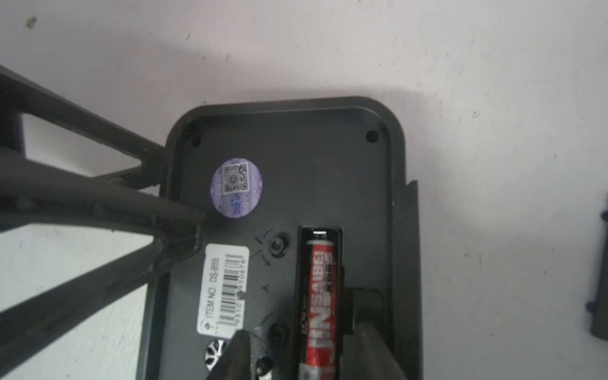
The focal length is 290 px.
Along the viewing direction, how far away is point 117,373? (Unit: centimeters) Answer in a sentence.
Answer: It's 14.6cm away.
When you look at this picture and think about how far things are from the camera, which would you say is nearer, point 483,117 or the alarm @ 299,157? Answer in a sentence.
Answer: The alarm @ 299,157 is nearer.
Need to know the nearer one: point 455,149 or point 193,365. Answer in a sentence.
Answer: Point 193,365 is in front.
